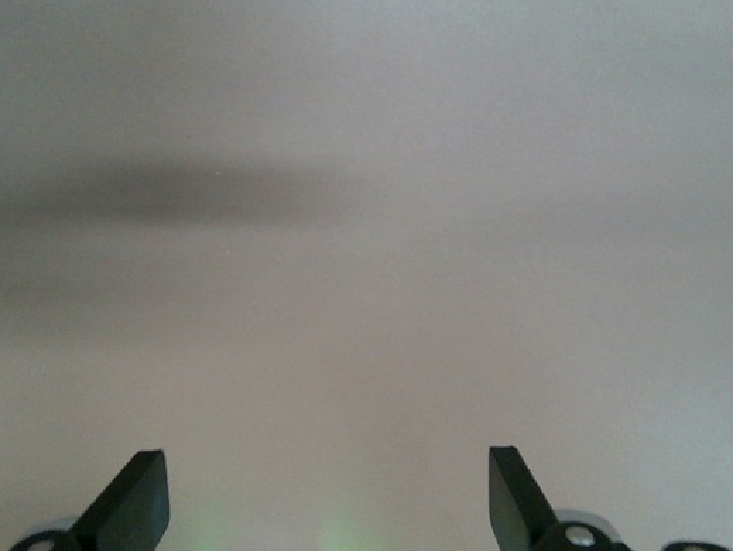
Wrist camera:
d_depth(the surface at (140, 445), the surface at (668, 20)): 138mm
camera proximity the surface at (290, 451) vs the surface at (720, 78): the surface at (720, 78)
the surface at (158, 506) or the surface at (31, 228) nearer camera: the surface at (158, 506)
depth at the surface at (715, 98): 374mm
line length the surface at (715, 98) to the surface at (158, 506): 419mm
